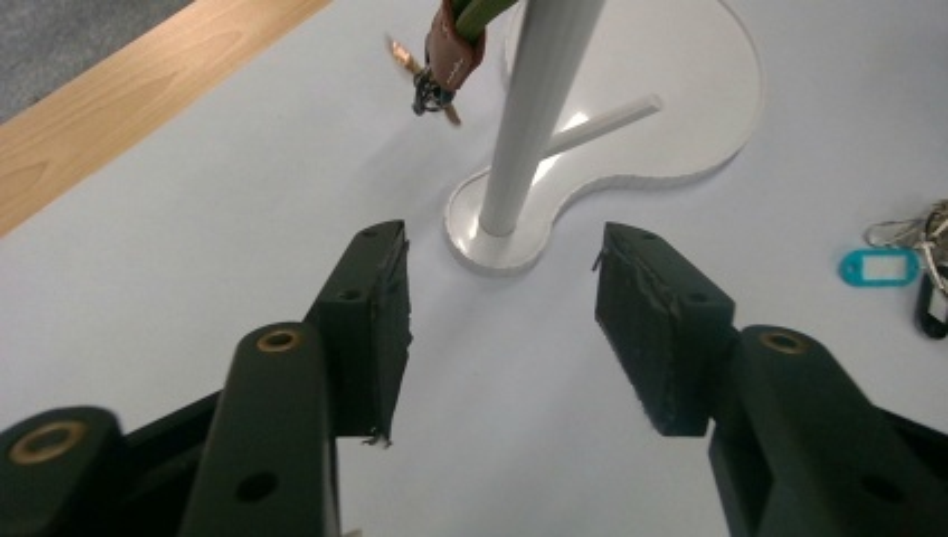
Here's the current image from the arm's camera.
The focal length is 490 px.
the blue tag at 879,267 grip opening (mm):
21
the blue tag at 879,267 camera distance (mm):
284
